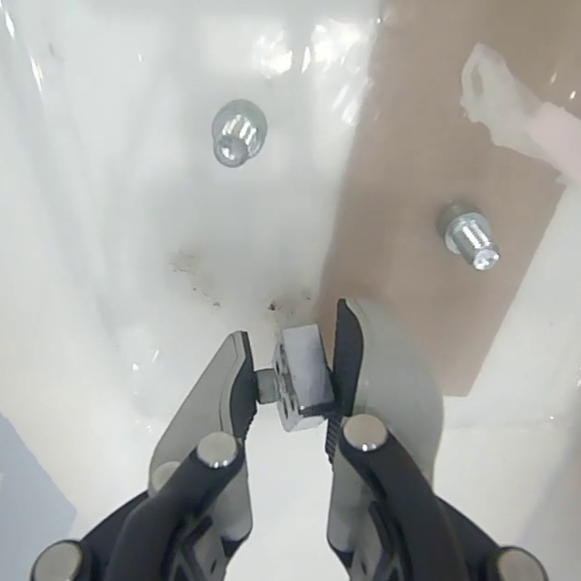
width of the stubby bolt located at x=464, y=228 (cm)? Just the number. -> 1.2
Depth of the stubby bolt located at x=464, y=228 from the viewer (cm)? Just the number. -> 12.0
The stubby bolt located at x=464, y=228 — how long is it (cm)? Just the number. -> 2.0
